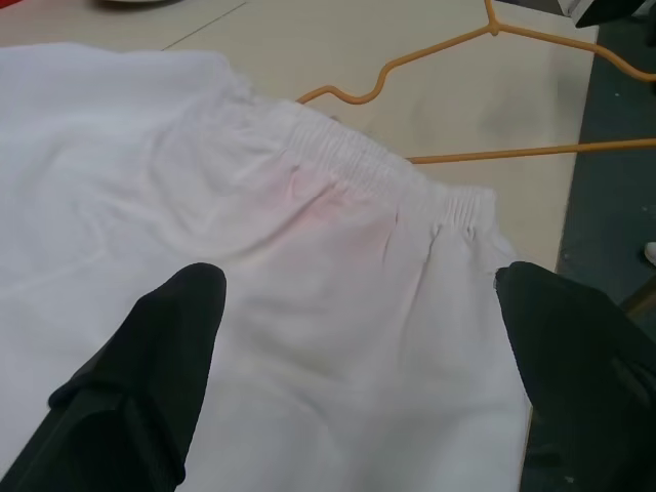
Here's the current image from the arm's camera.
Q1. Can you tell how far point x=114, y=134 is from the camera, in cm?
A1. 27.0

Q2. Depth-wise, which is further back, point x=209, y=88 or point x=363, y=296?
A2. point x=209, y=88

Q3. Is point x=407, y=161 further away from the camera than point x=627, y=388? Return a boolean.
A3. true

Q4. Between point x=209, y=88 and point x=456, y=138, what's the distance, in cm?
A4. 19.3

Q5. What's the depth of point x=456, y=138 in this frame, in cm?
A5. 30.7

Q6. Tell me the distance from the viewpoint to point x=346, y=197. Measure in cm.
A6. 24.7

